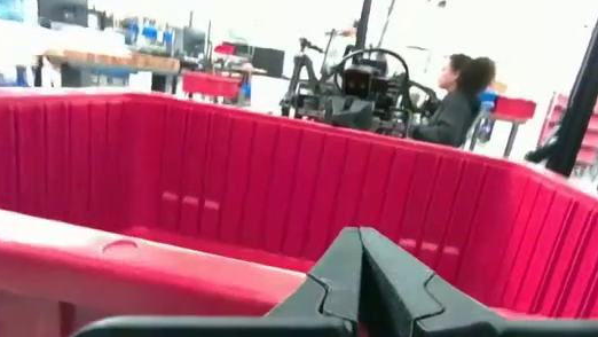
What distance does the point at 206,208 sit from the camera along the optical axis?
0.37 metres

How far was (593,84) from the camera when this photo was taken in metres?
0.60

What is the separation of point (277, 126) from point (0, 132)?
20.2cm

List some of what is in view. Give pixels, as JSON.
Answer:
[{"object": "person", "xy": [458, 96]}]

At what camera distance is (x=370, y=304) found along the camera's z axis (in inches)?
3.35

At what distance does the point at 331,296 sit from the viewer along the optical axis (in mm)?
65

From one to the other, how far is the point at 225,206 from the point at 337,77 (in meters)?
0.30

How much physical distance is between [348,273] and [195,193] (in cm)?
32.2

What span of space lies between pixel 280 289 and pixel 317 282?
0.100 feet

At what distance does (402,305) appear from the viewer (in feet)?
0.20

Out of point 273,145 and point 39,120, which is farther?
point 273,145

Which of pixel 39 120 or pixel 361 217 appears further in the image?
pixel 361 217

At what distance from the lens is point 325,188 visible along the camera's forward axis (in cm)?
35.9

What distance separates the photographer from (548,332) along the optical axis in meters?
0.03

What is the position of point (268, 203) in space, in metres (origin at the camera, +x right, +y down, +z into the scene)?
(-0.029, 0.034, 0.366)

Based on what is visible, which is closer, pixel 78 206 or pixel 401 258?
pixel 401 258

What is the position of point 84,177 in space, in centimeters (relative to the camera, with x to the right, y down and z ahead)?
(-16.6, 0.7, 29.8)

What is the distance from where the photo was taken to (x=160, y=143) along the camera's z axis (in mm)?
375
